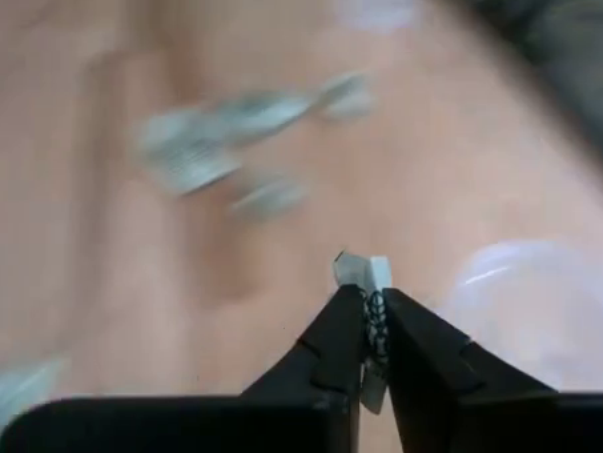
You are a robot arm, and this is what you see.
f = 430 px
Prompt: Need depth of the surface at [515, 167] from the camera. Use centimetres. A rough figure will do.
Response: 37 centimetres

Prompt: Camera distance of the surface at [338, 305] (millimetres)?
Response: 93 millimetres

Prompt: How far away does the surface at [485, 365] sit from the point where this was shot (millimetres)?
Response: 64 millimetres

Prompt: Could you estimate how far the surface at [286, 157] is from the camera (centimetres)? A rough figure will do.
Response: 33 centimetres

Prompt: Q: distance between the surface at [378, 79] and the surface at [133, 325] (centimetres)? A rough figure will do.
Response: 34 centimetres

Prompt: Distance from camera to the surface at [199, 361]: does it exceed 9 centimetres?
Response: yes

